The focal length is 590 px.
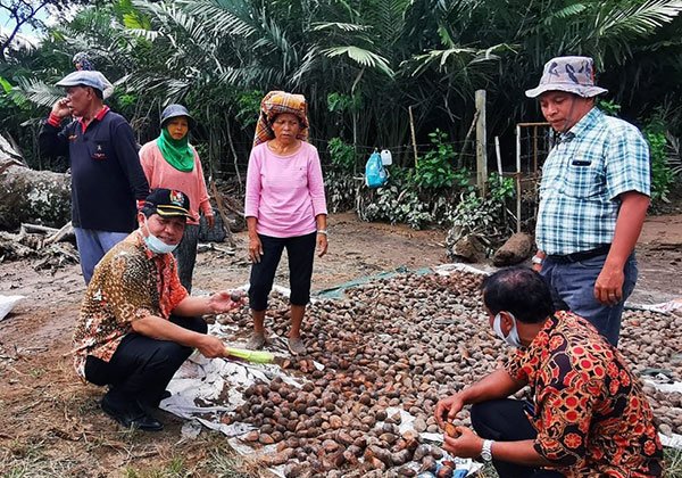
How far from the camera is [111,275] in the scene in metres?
2.56

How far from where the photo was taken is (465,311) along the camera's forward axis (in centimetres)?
464

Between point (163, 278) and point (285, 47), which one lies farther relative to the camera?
point (285, 47)

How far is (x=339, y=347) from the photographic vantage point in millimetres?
3668

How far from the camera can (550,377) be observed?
5.11 feet

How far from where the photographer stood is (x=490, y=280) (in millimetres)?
1790

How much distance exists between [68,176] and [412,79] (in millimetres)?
4933

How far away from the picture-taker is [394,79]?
27.4 feet

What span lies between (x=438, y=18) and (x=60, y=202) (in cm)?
564

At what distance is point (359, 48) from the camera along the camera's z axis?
832cm

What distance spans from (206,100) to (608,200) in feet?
31.6

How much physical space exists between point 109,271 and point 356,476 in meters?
1.35

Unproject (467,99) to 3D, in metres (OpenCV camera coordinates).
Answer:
(1.87, -2.05, 8.70)

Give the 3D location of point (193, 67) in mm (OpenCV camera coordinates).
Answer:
(-2598, -3019, 10422)

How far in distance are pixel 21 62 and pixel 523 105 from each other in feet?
41.6

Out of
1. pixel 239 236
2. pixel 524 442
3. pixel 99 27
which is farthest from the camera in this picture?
pixel 99 27

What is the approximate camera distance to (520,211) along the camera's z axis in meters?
7.22

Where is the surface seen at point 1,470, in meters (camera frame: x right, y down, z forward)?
(-1.33, 0.91, 2.32)

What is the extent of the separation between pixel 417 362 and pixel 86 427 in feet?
5.87

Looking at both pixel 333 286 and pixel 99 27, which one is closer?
pixel 333 286

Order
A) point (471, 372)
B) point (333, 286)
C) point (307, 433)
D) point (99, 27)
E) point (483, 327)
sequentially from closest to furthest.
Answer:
point (307, 433), point (471, 372), point (483, 327), point (333, 286), point (99, 27)

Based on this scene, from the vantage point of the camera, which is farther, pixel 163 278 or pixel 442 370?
pixel 442 370

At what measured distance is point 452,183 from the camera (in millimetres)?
8164
